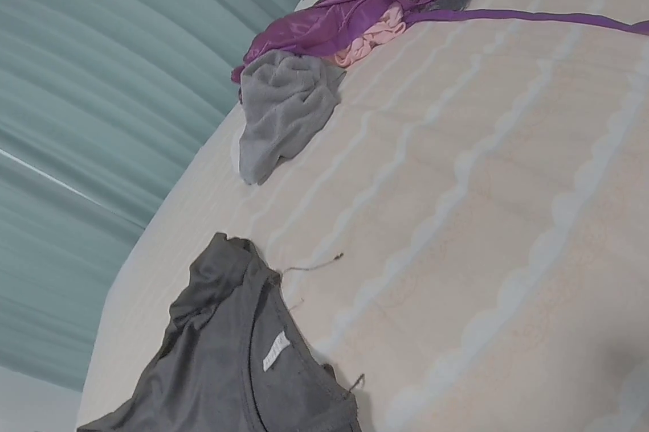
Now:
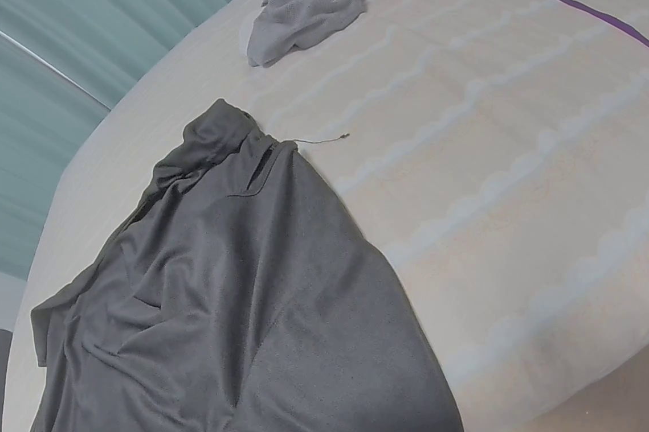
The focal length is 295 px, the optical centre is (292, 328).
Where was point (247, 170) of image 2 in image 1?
[249, 307]
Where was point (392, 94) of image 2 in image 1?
[380, 195]
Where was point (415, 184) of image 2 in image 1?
[420, 307]
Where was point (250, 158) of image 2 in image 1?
[251, 294]
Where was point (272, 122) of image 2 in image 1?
[269, 247]
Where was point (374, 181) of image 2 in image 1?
[375, 309]
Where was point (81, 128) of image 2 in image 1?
[120, 249]
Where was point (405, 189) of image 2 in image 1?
[410, 316]
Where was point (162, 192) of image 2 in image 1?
[181, 330]
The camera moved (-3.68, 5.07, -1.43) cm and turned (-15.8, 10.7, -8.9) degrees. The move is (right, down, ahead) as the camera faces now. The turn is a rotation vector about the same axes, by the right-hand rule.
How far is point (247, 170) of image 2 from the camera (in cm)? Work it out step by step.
In image 1: (249, 307)
Lens distortion: too large to triangulate
Depth ≈ 27.2 cm
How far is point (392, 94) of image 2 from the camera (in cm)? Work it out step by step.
In image 1: (380, 195)
Lens distortion: too large to triangulate
Depth ≈ 21.5 cm
